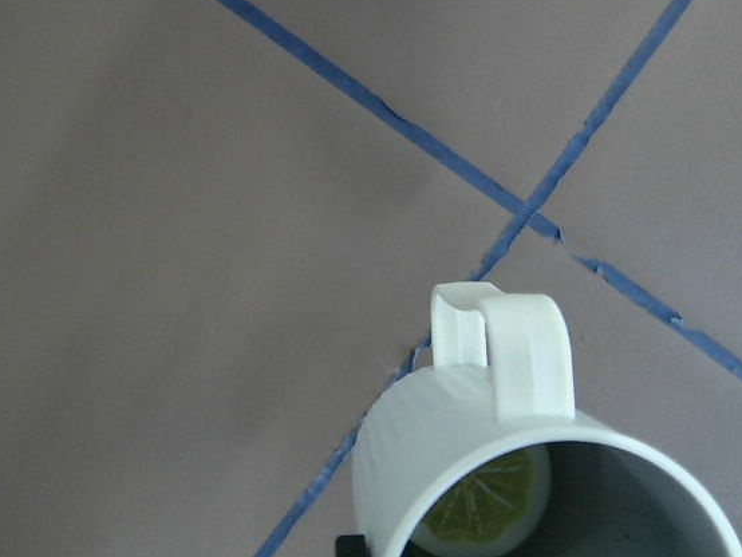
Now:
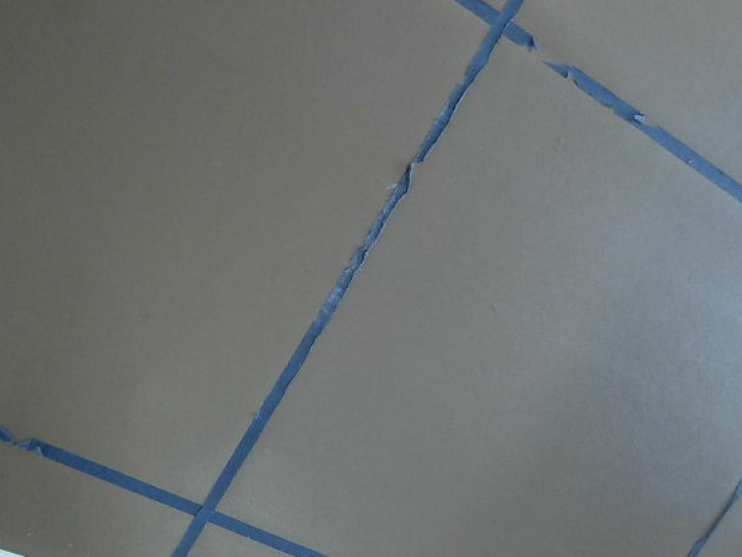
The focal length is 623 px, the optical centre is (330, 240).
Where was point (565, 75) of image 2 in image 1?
[594, 270]
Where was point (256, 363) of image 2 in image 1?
[235, 539]
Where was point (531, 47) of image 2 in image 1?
[557, 239]
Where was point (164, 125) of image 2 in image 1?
[162, 292]
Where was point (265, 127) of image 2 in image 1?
[265, 302]
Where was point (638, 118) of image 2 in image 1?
[675, 321]
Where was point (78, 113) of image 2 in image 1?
[78, 275]
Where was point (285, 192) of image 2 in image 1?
[281, 367]
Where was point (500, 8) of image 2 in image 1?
[525, 199]
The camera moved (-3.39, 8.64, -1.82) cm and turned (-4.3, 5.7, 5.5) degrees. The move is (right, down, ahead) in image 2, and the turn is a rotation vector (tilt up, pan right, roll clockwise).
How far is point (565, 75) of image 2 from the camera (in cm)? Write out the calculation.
Same point in image 1: (594, 270)
Lens distortion: small
With the camera's turn undone = (594, 270) rotated by (4.3, -5.7, -5.5) degrees = (523, 201)
Disparity in y = 201 - 75 = 126 px
Pixels from centre = 201 - 240 = -39 px
Depth = (focal length * move down - pixels from centre * move ahead) / disparity = (623 * 8.64 - (-39) * (-1.82)) / 126 = (5382.72 - 70.98) / 126 = 5311.74 / 126 = 42.2 cm
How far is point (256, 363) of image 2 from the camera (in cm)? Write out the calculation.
Same point in image 1: (235, 539)
Lens distortion: small
With the camera's turn undone = (235, 539) rotated by (4.3, -5.7, -5.5) degrees = (201, 499)
Disparity in y = 499 - 363 = 136 px
Pixels from centre = 499 - 240 = 259 px
Depth = (focal length * move down - pixels from centre * move ahead) / disparity = (623 * 8.64 - 259 * (-1.82)) / 136 = (5382.72 - (-471.38)) / 136 = 5854.1 / 136 = 43.0 cm
